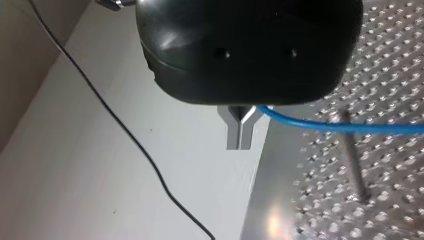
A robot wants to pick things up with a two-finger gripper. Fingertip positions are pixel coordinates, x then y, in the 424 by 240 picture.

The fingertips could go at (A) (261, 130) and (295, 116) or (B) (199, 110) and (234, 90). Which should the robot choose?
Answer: A

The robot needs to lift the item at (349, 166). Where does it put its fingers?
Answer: [[336, 115], [367, 179]]

